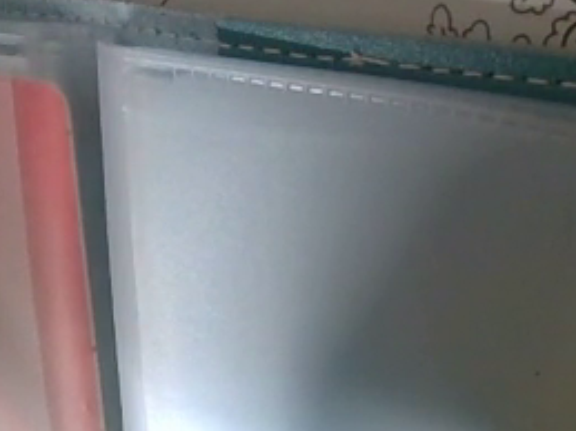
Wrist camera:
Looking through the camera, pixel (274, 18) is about 4 inches away.
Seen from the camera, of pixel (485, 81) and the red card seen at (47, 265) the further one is the red card seen at (47, 265).
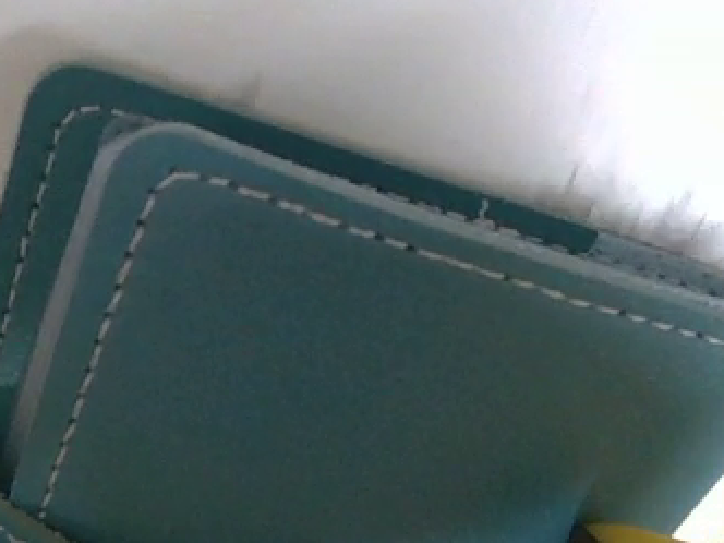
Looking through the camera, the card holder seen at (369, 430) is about 3 inches away.
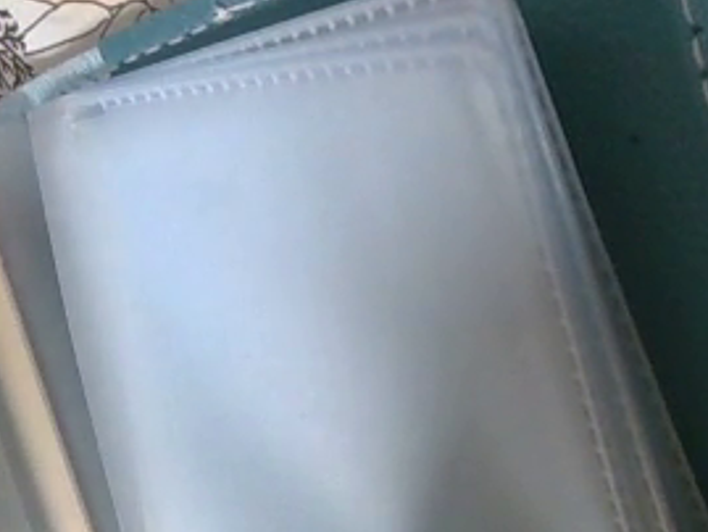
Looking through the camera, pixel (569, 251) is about 3 inches away.
